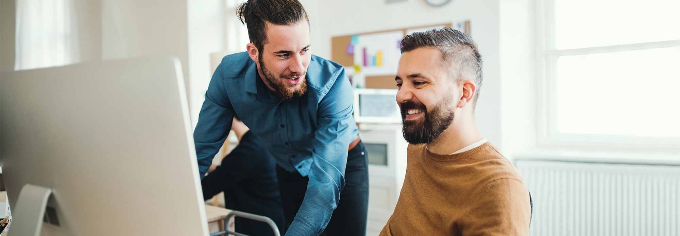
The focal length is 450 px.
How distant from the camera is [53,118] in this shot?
0.78 meters

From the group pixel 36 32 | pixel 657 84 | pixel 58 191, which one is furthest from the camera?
pixel 36 32

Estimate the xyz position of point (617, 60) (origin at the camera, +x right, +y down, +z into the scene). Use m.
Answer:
(1.74, -0.36, 2.81)

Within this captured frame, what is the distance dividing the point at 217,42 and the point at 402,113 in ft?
11.4

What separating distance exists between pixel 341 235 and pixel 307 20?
80cm

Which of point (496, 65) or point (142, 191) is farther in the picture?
point (496, 65)

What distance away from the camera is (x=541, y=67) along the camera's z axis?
9.86ft

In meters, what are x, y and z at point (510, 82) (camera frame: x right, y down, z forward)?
(1.10, -0.23, 2.91)

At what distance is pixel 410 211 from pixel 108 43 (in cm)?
434

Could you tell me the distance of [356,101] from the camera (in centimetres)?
287

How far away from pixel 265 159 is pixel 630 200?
2027mm

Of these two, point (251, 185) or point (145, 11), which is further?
point (145, 11)

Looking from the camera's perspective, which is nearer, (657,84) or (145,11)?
(657,84)

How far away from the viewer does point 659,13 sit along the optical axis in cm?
270

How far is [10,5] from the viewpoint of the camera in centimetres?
386

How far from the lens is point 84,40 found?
4434 mm

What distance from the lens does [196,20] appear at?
4004mm

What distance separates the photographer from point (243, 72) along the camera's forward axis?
1.54 m

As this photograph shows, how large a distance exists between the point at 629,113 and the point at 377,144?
1.59m

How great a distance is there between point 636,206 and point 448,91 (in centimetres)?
211

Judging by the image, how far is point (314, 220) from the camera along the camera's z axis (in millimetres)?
1107

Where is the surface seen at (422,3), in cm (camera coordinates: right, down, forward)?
(56, -78, 306)

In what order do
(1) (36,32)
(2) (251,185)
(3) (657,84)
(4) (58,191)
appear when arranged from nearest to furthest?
1. (4) (58,191)
2. (2) (251,185)
3. (3) (657,84)
4. (1) (36,32)
